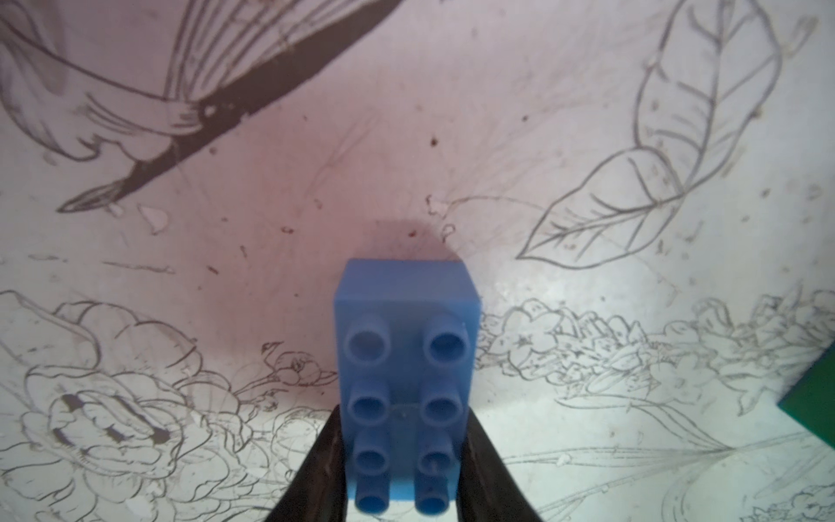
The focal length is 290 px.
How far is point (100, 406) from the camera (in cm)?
9.9
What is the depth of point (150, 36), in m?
0.061
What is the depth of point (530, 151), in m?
0.069
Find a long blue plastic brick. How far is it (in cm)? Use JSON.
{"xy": [422, 397], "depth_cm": 6.7}
